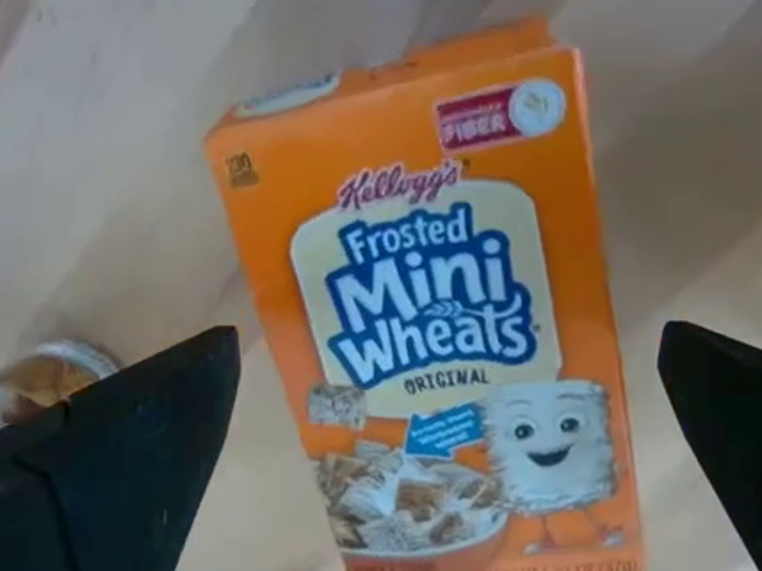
[request] Is the statement 'the small jar at (13,392) is to the right of the gripper, as the camera sees it' true or false?
[reply] false
[request] If the wrist turned the camera away from the small jar at (13,392), would it be turning right or left?
[reply] right
